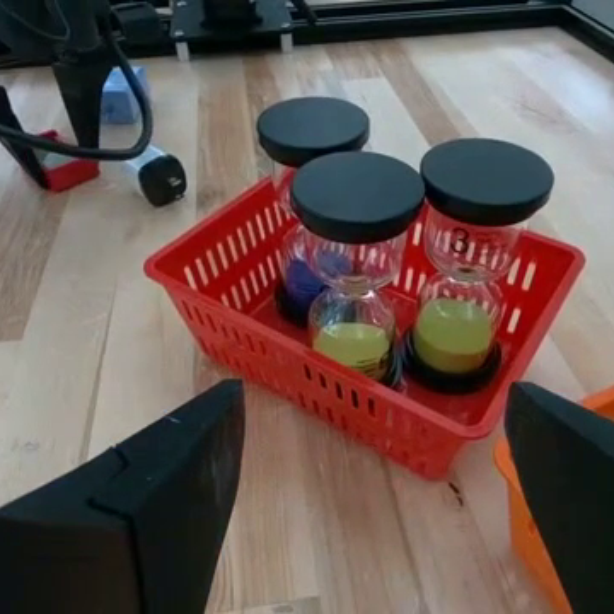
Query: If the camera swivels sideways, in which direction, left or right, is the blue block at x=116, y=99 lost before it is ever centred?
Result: right
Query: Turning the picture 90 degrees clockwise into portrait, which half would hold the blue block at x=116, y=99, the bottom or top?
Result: top
